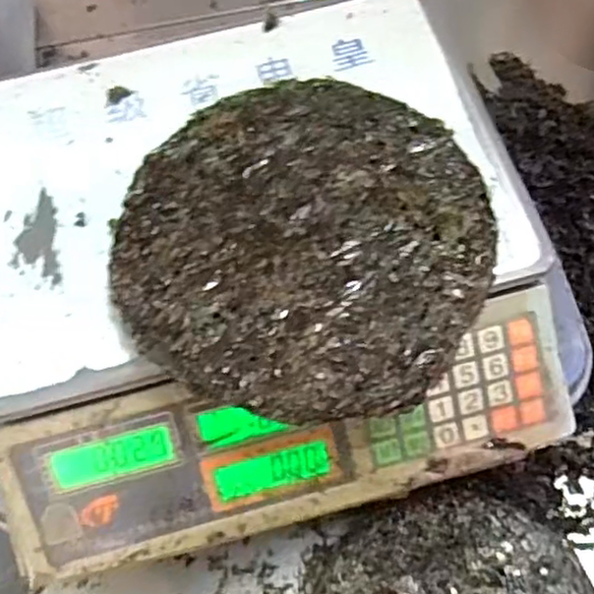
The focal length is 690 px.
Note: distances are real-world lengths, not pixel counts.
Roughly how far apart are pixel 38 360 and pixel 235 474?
12.6cm

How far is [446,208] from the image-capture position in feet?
1.189

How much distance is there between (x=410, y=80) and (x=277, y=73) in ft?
0.281

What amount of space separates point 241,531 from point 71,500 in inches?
3.85

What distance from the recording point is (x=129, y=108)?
439 mm

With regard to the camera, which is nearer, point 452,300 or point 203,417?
point 452,300

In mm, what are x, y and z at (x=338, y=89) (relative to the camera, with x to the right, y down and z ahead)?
(25, -122, 403)

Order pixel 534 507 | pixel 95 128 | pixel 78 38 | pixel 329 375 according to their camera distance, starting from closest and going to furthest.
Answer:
pixel 329 375, pixel 95 128, pixel 534 507, pixel 78 38

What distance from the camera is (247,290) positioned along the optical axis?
35.0 centimetres

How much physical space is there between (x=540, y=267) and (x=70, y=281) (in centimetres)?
26.3

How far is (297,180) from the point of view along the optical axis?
37.8 centimetres

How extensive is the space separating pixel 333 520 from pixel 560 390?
0.246 meters

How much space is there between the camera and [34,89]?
0.452 meters

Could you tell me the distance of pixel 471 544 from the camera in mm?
499

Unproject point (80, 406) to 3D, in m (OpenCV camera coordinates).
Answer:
(-0.117, 0.059, 0.372)

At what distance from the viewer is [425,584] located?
0.489m

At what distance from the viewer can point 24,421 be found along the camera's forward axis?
1.222ft

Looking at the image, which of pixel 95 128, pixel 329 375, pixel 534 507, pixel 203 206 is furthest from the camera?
pixel 534 507

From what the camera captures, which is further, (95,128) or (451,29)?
(451,29)

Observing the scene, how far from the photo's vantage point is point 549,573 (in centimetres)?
48.6

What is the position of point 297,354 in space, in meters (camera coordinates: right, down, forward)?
(0.000, 0.028, 0.330)

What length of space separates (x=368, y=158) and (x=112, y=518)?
0.818 ft

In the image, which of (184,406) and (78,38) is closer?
(184,406)
